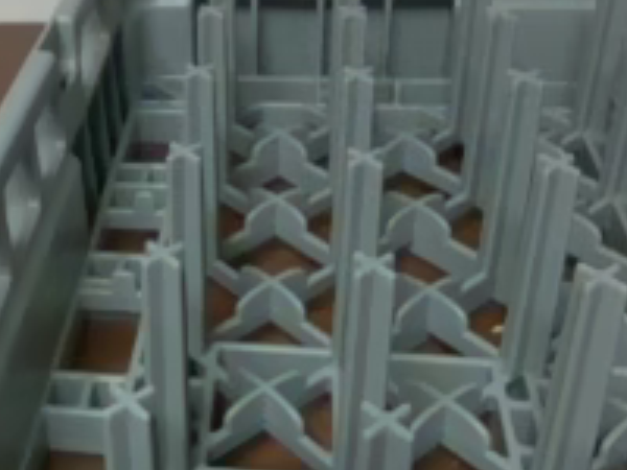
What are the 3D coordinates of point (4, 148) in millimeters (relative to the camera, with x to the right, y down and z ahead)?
(-86, -24, 275)

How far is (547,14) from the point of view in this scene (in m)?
0.459

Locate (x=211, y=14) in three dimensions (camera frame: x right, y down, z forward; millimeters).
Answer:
(-44, -95, 434)

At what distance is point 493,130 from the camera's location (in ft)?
1.470

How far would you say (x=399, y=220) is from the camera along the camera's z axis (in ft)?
1.339

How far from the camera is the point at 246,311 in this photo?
36.3 cm

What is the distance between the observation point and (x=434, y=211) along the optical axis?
426mm

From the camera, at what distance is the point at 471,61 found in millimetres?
460

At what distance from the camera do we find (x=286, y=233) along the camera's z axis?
409 millimetres

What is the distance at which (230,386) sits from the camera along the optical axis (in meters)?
0.342

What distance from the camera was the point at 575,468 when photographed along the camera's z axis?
0.284m

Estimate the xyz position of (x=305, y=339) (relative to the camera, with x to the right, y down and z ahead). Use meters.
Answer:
(-0.004, 0.036, 0.361)

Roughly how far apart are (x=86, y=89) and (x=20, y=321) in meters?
0.112
